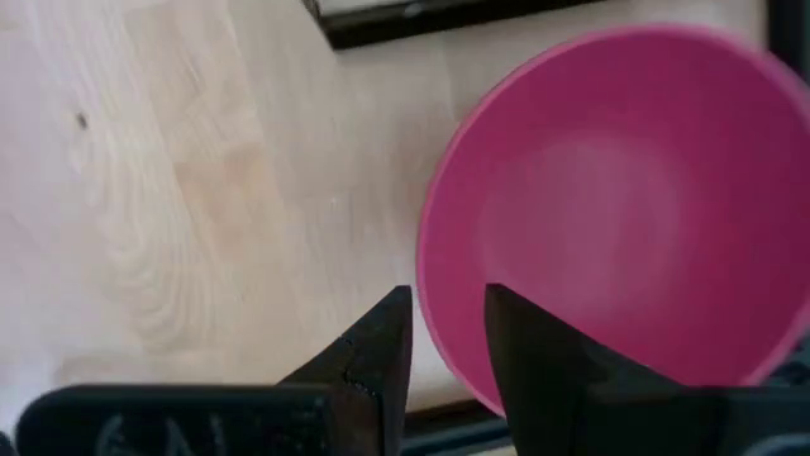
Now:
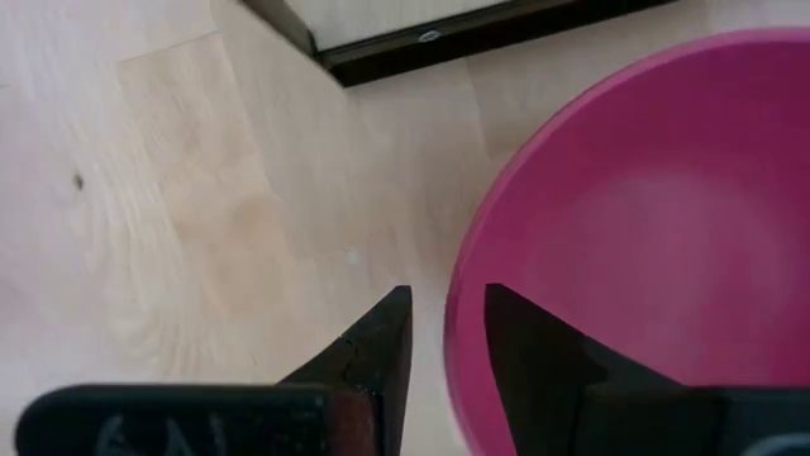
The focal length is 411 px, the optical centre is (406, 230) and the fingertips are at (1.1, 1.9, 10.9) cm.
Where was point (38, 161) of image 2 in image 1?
[42, 99]
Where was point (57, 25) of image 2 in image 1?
out of view
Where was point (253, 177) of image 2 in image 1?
[250, 128]
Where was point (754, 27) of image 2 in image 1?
[667, 24]
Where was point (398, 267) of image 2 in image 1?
[374, 213]
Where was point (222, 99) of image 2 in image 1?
[223, 53]
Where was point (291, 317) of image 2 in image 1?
[278, 255]
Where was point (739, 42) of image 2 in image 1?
[649, 32]
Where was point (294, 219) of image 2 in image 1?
[285, 167]
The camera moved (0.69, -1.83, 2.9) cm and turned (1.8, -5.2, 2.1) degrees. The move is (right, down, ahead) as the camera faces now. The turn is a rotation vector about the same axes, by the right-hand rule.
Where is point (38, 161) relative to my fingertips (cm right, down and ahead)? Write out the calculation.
In image 1: (42, 99)
Lens distortion: small
With the camera's turn undone = (42, 99) rotated by (-1.8, 5.2, -2.1) degrees = (103, 133)
Disparity in x = 103 - 38 = 65 px
Pixels from centre = 103 - 406 = -303 px
Depth = (focal length * move right - pixels from centre * move ahead) / disparity = (411 * 0.69 - (-303) * 2.9) / 65 = (283.59 - (-878.7)) / 65 = 1162.29 / 65 = 17.9 cm
Right of the camera ~ -16.3 cm
Down from the camera ~ -3.0 cm
Offset = (right, down, depth) - fingertips = (-16.3, -3.0, 17.9) - (1.1, 1.9, 10.9) = (-17.4, -4.9, 7.0) cm
Between the fingers? no
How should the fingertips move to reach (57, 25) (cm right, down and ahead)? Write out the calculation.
In image 1: out of view, so can't triangulate
Estimated depth ~ 16.9 cm
Right of the camera ~ -14.6 cm
Down from the camera ~ -8.5 cm
Offset = (right, down, depth) - fingertips = (-14.6, -8.5, 16.9) - (1.1, 1.9, 10.9) = (-15.7, -10.4, 6.0) cm
Between the fingers? no
